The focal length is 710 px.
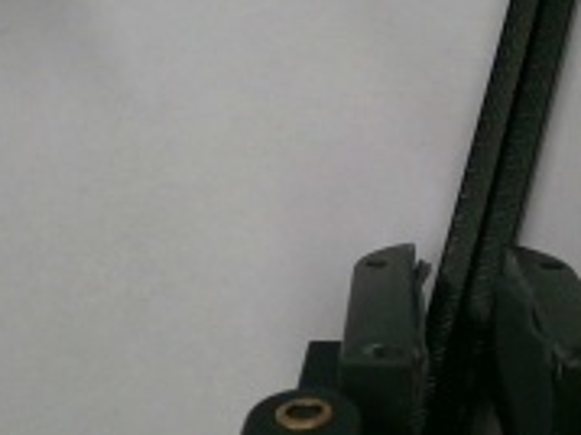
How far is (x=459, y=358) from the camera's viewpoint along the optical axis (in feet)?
0.295

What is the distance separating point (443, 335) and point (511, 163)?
3.9 centimetres

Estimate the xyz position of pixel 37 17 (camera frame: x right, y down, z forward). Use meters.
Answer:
(-0.049, -0.039, 0.149)

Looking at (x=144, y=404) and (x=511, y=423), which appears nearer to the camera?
(x=511, y=423)

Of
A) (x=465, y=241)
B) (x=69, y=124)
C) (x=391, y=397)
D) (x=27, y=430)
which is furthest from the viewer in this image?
(x=69, y=124)

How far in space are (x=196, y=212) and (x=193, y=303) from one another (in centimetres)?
1.6

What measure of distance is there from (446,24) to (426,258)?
5.3 centimetres

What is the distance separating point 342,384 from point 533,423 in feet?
0.068

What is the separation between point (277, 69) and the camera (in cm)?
13.4

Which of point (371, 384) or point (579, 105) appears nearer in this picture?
point (371, 384)

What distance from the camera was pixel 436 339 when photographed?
9.2cm

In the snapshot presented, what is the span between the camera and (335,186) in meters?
0.123

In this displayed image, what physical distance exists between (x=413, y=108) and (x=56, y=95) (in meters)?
0.068

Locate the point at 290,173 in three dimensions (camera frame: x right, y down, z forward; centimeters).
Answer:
(0.0, -0.8, 12.5)

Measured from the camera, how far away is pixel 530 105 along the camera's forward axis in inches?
4.66

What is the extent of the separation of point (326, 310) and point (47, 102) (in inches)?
2.69

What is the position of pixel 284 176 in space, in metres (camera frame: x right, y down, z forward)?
(-0.001, -0.007, 0.125)

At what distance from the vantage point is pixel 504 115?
118mm

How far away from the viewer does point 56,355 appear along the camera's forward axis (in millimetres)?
122

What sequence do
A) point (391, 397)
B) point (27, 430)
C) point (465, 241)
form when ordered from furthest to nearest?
point (27, 430) → point (465, 241) → point (391, 397)

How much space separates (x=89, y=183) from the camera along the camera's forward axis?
0.435 feet

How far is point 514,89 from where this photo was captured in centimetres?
12.0

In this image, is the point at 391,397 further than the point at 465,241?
No
